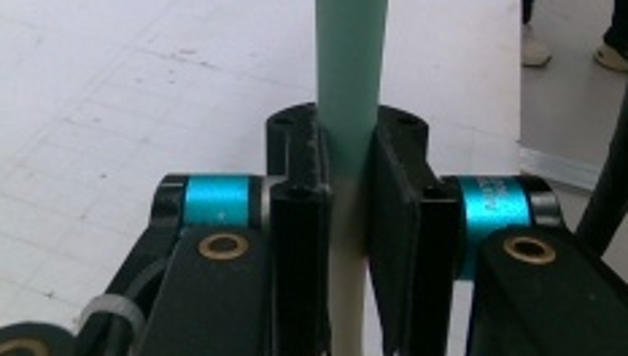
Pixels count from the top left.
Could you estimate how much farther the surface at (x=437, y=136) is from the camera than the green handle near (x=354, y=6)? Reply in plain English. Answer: About 250 mm further away.
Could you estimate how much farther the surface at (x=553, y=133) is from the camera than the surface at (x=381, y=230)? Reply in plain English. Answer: About 1427 mm further away.
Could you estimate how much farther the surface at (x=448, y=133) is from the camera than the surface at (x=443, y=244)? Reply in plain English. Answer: About 253 mm further away.
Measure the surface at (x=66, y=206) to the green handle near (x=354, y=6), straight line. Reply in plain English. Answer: Roughly 226 mm.
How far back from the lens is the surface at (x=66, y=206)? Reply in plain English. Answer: Estimated at 270 mm.
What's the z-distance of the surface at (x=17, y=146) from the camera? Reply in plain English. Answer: About 295 mm from the camera.
